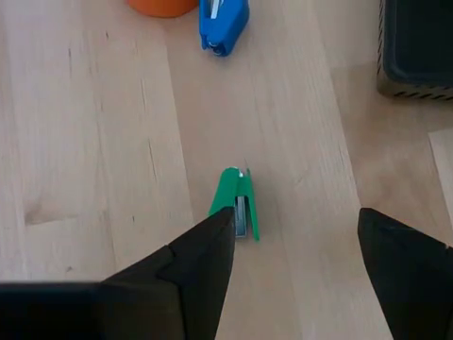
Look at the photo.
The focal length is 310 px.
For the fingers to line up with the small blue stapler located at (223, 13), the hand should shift 1.5 inches to the left.
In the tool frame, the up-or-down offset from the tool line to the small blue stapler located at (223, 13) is 3.0 inches up.
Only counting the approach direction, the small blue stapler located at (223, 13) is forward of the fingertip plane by 3.5 inches.
